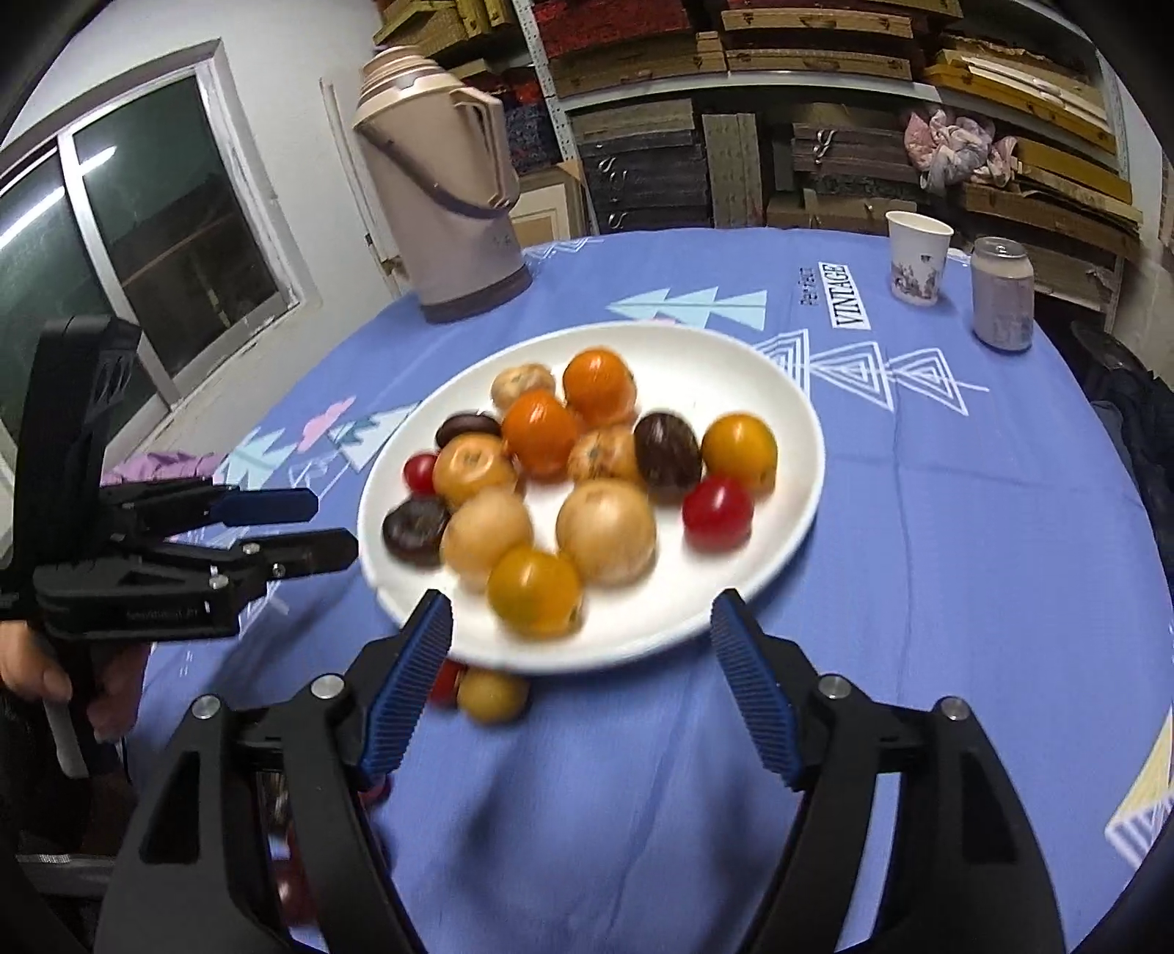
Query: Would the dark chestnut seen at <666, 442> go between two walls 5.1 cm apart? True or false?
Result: True
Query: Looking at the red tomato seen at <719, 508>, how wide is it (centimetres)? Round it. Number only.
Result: 3
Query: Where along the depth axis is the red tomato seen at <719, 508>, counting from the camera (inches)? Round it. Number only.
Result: 7
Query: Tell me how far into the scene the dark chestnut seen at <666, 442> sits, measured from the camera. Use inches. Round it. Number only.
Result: 8
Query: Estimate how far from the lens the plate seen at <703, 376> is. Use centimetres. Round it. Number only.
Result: 28
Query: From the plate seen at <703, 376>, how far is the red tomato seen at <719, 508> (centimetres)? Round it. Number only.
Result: 13
